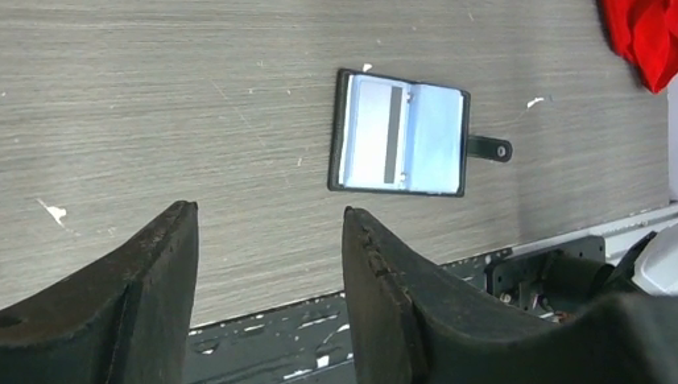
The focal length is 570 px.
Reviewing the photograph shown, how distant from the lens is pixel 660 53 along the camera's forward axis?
72.1cm

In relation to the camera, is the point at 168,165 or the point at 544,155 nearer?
the point at 168,165

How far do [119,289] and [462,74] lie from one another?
0.522 m

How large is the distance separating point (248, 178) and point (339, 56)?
0.133m

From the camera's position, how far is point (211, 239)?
426mm

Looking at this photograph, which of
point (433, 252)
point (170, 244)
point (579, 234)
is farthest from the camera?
point (579, 234)

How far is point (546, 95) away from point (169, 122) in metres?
0.433

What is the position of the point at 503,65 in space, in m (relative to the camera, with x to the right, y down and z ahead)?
(0.168, -0.132, 0.601)

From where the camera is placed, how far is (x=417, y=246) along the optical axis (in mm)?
552

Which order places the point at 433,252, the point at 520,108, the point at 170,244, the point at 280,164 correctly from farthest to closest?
the point at 520,108
the point at 433,252
the point at 280,164
the point at 170,244

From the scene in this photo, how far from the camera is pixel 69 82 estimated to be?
0.354 meters

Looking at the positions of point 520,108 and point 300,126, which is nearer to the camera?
point 300,126

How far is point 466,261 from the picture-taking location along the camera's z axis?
0.594 metres

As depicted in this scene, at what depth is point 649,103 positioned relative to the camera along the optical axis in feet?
2.536

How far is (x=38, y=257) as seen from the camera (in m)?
0.355

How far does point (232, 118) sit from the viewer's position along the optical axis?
42.7 cm

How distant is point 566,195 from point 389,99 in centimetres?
29.2

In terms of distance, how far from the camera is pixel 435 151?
54.1cm

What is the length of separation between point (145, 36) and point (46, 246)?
0.157m

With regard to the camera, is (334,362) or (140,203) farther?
(334,362)

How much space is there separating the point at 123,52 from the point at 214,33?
0.071 meters

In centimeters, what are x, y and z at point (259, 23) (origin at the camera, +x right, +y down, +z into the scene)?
(-6.2, -13.1, 43.2)

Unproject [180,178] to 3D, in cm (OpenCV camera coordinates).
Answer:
(-11.6, -1.0, 40.7)
